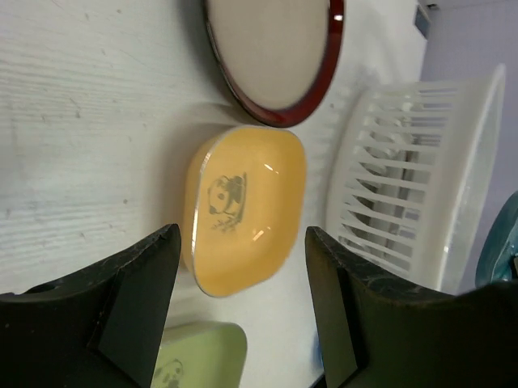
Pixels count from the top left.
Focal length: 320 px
To bring the tool in line with the dark-red-rimmed cream plate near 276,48, nudge it right.
To be level with the yellow square dish near 247,174, the gripper must still advance 13 centimeters.
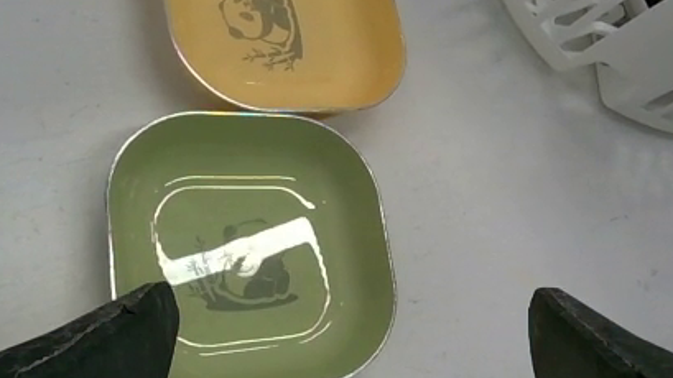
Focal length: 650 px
To bring the tool in line with the yellow plate near 280,7, nudge it left.
To be level with the yellow plate near 280,7, the gripper must still advance 28 centimeters.
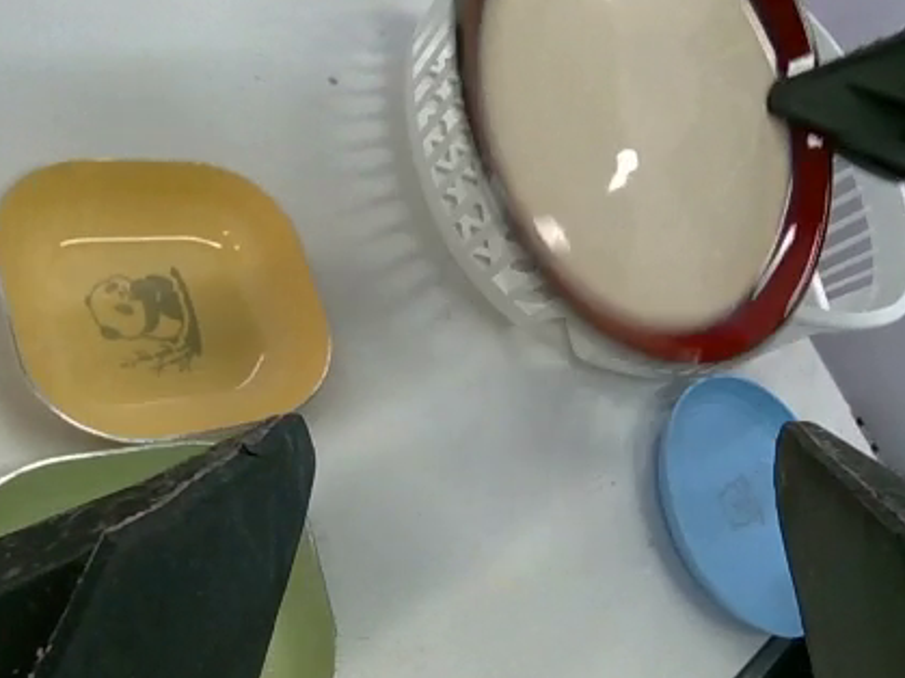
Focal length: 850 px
To bring the tool in line with the green dish near 39,491, nudge it left.
To be level with the dark-red-rimmed cream plate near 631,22, the gripper must still advance 22 centimeters.
